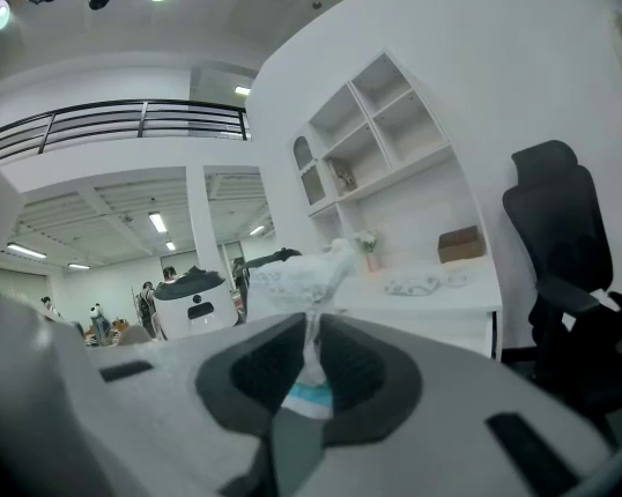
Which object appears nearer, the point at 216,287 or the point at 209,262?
the point at 216,287

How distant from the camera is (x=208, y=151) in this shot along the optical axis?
70.36 inches

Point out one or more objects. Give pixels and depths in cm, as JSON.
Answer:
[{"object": "wad", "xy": [298, 274], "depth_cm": 12.4}]

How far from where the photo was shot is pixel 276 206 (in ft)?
6.652

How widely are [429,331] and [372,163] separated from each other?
1.002 m

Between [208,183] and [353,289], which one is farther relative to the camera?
[208,183]

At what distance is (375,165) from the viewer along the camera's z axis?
3.354 feet

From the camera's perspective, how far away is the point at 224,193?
10.045ft

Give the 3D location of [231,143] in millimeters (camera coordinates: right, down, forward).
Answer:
(-1071, -1369, 1977)

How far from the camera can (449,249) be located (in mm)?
667

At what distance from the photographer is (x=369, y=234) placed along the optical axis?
101.2 centimetres

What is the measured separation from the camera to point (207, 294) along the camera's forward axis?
1.034m

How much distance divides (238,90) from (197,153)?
10.143 ft

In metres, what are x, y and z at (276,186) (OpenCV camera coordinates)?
(-0.403, -0.716, 1.936)

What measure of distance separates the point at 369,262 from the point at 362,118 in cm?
99.3

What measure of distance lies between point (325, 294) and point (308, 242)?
160.9 cm

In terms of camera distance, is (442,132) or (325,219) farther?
(325,219)

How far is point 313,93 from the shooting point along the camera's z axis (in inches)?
46.18
